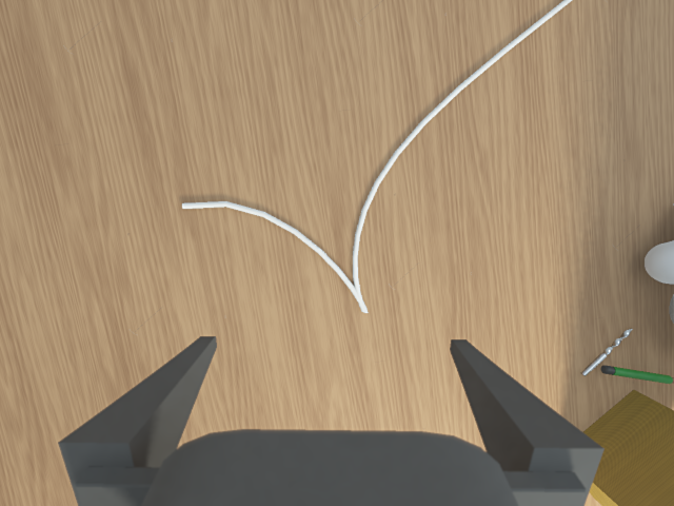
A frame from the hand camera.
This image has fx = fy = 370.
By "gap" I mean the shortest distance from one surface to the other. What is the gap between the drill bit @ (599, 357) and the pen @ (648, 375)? 5 millimetres.
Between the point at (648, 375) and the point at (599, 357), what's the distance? 52 millimetres.
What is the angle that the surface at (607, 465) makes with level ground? 90°.
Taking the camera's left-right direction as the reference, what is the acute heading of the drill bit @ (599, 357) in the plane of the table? 42°.
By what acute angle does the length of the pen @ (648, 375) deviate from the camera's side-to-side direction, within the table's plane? 12°.
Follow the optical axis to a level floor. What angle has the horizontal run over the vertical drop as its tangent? 10°.
